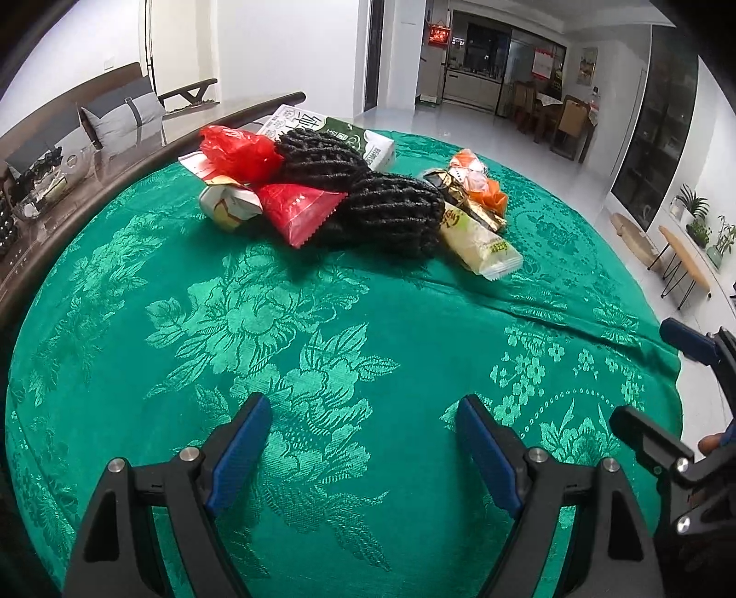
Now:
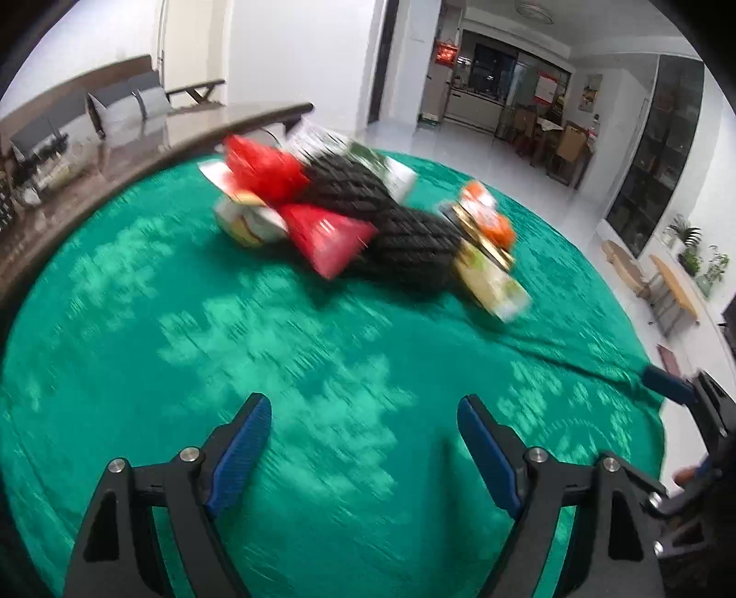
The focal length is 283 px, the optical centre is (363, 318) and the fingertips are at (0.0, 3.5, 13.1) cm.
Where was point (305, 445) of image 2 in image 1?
[279, 421]
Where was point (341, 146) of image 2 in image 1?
[318, 124]
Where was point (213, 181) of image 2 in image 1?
[191, 170]
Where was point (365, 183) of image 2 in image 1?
[339, 155]
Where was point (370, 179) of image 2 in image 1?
[344, 150]
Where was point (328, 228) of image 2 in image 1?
[302, 201]
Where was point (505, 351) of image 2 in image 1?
[498, 316]
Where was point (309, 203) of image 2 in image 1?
[285, 180]
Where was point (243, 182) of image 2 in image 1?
[218, 167]
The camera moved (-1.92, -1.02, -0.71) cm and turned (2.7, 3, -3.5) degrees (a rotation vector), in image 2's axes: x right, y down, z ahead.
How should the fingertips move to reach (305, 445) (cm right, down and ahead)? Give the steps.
Same point in image 1: (279, 421)
Lens distortion: small
Without the rotation = (279, 421) rotated by (-2.7, -3, 3.5) degrees = (254, 432)
Shift in x = 254 - 305 = -51 px
Pixels from centre = 254 - 363 = -109 px
Depth = (focal length * move right - pixels from centre * move ahead) / shift = (283 * (-1.92) - (-109) * (-0.71)) / (-51) = (-543.36 - 77.39) / (-51) = -620.75 / (-51) = 12.2 cm
Right of the camera ~ -2.7 cm
Down from the camera ~ 6.0 cm
From the fingertips = (right, down, depth) - fingertips = (-2.7, 6.0, 12.2) - (0.0, 3.5, 13.1) = (-2.7, 2.5, -0.9) cm
Would closing now pinch that exact spot? no
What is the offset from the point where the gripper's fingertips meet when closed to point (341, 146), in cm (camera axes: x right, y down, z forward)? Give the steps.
Same point in image 1: (318, 124)
Lens distortion: too large to triangulate
Depth by eye ~ 20.6 cm
Right of the camera ~ -1.9 cm
Down from the camera ~ -14.5 cm
From the fingertips = (right, down, depth) - fingertips = (-1.9, -14.5, 20.6) - (0.0, 3.5, 13.1) = (-1.9, -18.0, 7.5) cm
Would closing now pinch that exact spot? no
